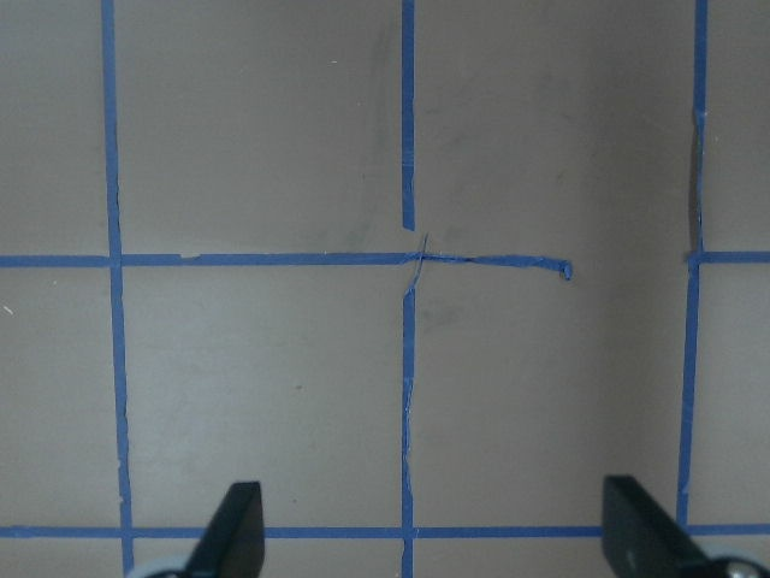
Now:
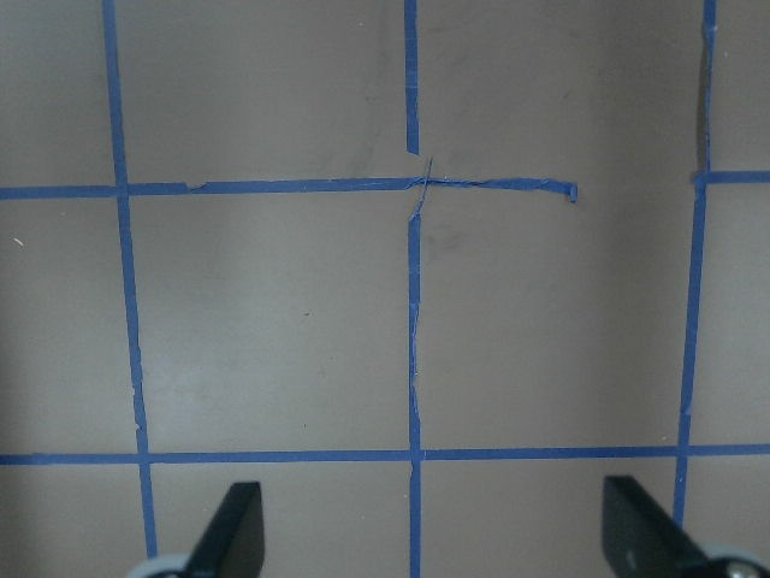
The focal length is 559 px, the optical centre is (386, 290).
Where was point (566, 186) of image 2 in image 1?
[560, 263]
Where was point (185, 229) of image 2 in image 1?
[178, 300]
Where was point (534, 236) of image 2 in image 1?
[529, 312]
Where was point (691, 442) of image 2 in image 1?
[689, 521]
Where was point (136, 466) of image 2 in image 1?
[119, 541]
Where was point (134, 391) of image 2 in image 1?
[119, 463]
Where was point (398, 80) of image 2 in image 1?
[395, 157]
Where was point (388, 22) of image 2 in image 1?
[385, 102]
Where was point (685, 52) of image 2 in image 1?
[676, 136]
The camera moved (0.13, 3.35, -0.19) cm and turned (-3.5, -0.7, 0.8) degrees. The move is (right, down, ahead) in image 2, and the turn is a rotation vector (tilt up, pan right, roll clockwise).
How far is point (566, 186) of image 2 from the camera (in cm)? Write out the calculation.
In image 1: (560, 263)
Lens distortion: small
With the camera's turn undone = (560, 263) rotated by (3.5, 0.7, -0.8) degrees = (568, 226)
Disparity in y = 226 - 186 = 40 px
Pixels from centre = 226 - 290 = -64 px
Depth = (focal length * move down - pixels from centre * move ahead) / disparity = (559 * 3.35 - (-64) * (-0.19)) / 40 = (1872.65 - 12.16) / 40 = 1860.49 / 40 = 46.5 cm
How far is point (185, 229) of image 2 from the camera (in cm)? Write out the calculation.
In image 1: (178, 300)
Lens distortion: small
With the camera's turn undone = (178, 300) rotated by (3.5, 0.7, -0.8) degrees = (186, 269)
Disparity in y = 269 - 229 = 40 px
Pixels from centre = 269 - 290 = -21 px
Depth = (focal length * move down - pixels from centre * move ahead) / disparity = (559 * 3.35 - (-21) * (-0.19)) / 40 = (1872.65 - 3.99) / 40 = 1868.66 / 40 = 46.7 cm
